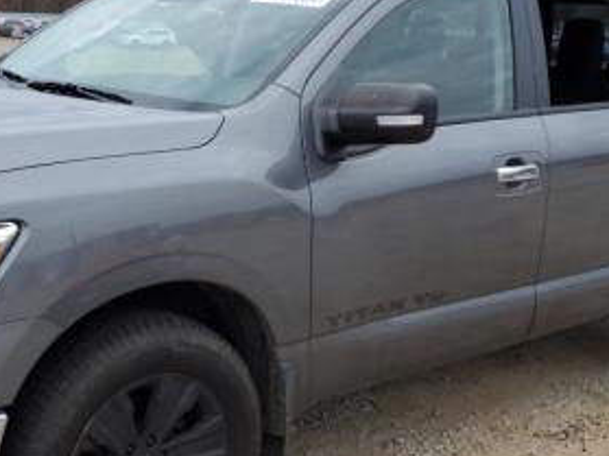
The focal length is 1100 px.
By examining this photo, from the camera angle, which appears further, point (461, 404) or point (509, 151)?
point (461, 404)

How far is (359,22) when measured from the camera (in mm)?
3600

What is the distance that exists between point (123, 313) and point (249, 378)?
0.46 m

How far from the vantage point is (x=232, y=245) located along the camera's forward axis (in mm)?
3120

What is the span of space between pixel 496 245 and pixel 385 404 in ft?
3.88

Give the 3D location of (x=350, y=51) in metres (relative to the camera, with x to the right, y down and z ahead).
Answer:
(0.14, -0.56, 3.55)

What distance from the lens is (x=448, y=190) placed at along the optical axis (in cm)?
375

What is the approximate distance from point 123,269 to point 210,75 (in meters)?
0.92

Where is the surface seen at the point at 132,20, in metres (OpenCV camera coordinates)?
(-0.64, -0.76, 4.10)

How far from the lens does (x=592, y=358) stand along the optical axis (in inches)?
225

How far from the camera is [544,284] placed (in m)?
4.27

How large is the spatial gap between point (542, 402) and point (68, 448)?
2.80m

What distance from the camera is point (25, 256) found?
2.67 m

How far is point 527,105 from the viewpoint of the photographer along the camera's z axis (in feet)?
13.6

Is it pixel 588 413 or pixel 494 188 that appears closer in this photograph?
pixel 494 188

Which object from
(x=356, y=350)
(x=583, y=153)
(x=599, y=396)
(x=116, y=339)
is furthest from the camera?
(x=599, y=396)

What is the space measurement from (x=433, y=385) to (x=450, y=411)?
1.02ft

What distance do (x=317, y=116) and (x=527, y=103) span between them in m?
1.13

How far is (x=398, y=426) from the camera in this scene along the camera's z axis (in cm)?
462

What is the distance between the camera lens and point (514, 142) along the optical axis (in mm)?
4013

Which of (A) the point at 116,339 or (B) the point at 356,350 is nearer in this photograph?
(A) the point at 116,339

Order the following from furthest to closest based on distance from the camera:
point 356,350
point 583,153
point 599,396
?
1. point 599,396
2. point 583,153
3. point 356,350

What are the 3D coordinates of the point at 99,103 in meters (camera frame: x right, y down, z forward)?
(-0.64, -0.39, 3.47)
